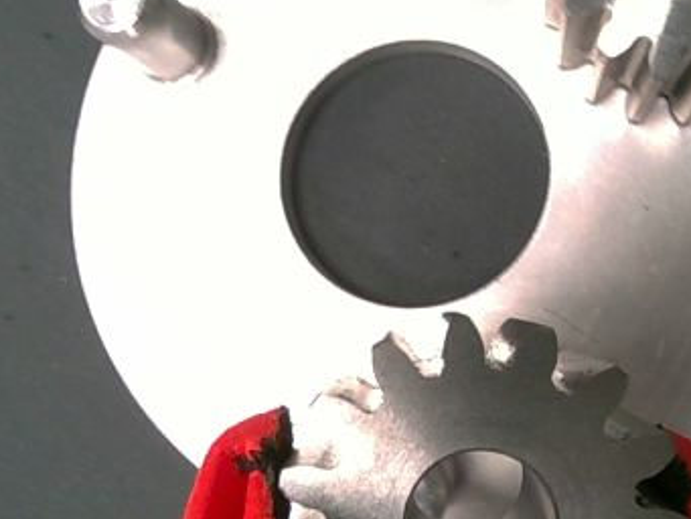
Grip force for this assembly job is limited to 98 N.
Query: How far away from the viewer does the carrier plate at pixel (211, 345) sit? Give it in m.
Result: 0.146 m
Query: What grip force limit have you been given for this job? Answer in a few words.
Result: 98 N
Query: Say the depth of the spot at (331, 55). Give it in m.
Result: 0.145 m
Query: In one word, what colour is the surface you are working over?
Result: Grey
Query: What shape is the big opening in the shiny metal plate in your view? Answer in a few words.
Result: Round, a circle
Query: Compute the norm of the vector from the carrier plate at pixel (211, 345) to the spot at (197, 436). Give it in m.
Result: 0.017 m
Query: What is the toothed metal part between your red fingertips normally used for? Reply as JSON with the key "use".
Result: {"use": "transmitting rotation and torque by meshing with other gears"}
